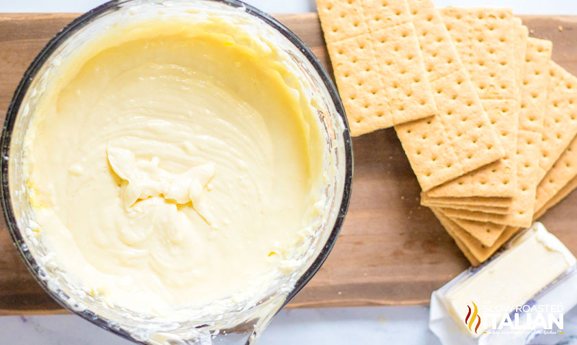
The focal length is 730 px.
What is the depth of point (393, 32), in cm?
48.4
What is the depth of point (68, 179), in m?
0.436
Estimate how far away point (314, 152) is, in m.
0.453
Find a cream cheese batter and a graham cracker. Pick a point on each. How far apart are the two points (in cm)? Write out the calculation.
Cream cheese batter: at (174, 164), depth ≈ 44.3 cm
Graham cracker: at (491, 90), depth ≈ 49.0 cm
Difference across the image ≈ 21.2 cm
Depth difference = 49.0 − 44.3 = 4.7 cm
Total distance = √(difference across the image² + depth difference²) = √(21.2² + 4.7²) = 21.7 cm
